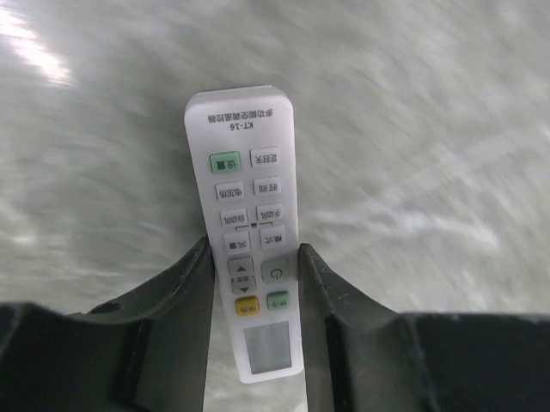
point (291, 256) camera distance = 141 millimeters
point (214, 84) depth (from camera) = 125 millimeters
camera depth of point (404, 82) = 150 millimeters
shallower of point (227, 161) and point (378, 298) = Point (227, 161)
d(point (378, 298), point (19, 239)) = 203 millimeters
point (90, 41) z-depth = 106 millimeters
point (19, 239) observed depth = 130 millimeters
